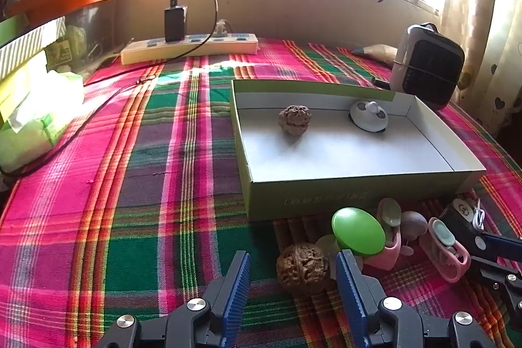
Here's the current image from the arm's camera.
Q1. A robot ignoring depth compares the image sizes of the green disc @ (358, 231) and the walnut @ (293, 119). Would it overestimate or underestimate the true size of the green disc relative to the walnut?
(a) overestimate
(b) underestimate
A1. a

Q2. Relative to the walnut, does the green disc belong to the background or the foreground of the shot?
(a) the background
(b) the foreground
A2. b

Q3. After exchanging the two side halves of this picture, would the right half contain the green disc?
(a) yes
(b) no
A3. b

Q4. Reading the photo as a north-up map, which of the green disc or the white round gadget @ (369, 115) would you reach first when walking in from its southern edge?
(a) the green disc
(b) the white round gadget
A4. a

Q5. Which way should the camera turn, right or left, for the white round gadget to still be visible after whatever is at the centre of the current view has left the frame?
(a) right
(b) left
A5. a

